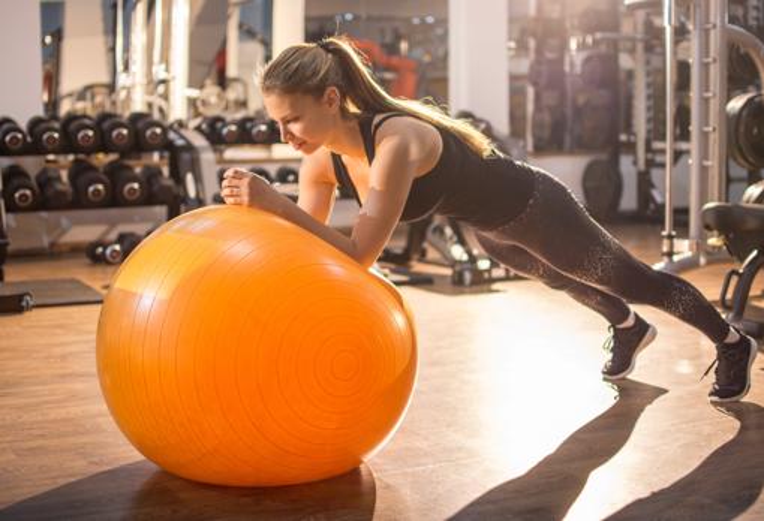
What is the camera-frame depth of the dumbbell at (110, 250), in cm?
602.7
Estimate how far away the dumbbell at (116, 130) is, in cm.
614.1
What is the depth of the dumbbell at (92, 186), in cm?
606.6
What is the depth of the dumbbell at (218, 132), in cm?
662.5
